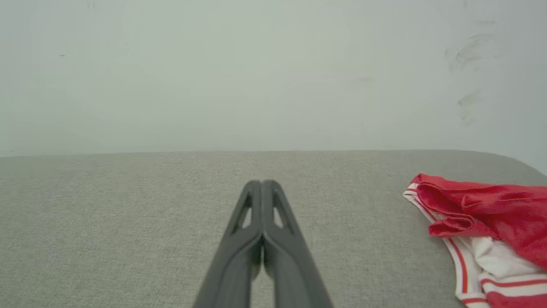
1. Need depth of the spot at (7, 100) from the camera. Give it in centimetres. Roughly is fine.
71
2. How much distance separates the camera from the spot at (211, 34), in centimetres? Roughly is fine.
61
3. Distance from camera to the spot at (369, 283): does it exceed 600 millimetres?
No
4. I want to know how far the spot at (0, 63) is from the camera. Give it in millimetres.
669
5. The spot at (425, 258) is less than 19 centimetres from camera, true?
No
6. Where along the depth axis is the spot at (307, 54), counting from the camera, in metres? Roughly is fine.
0.61
